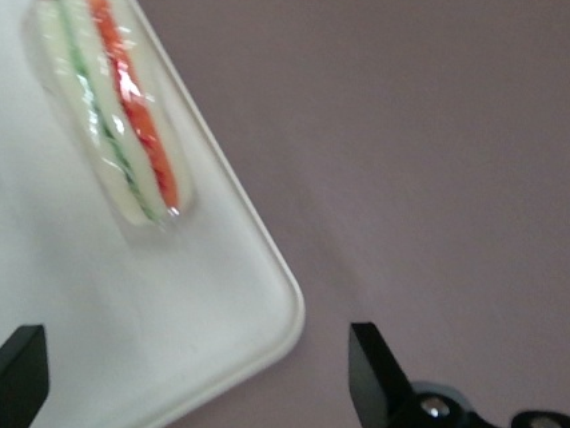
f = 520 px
**Would the hand remain short of the tray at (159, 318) following a 30 cm forward move along its axis? Write 1 for yes and 0 for no.**
0

**Exercise: find the lateral displacement from the fingertips to the tray. Round it.**
left: 4 cm

